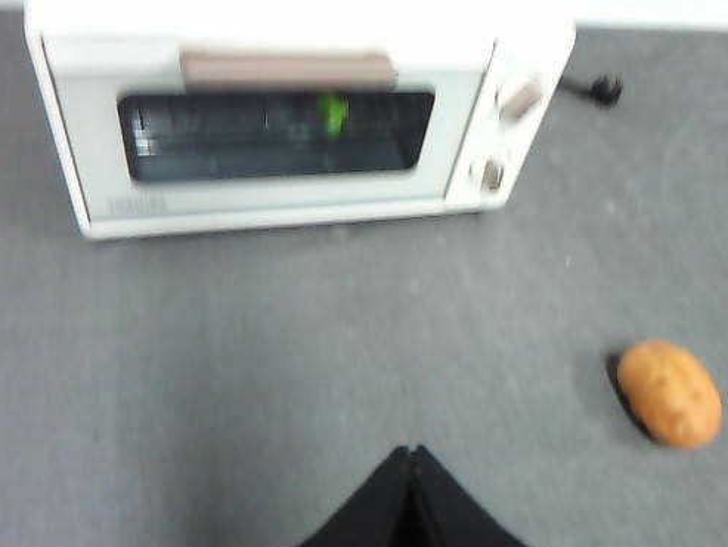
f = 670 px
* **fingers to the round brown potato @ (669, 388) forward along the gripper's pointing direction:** 14.0 inches
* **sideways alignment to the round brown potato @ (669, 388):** 7.7 inches right
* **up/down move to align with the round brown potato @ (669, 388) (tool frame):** 5.7 inches down
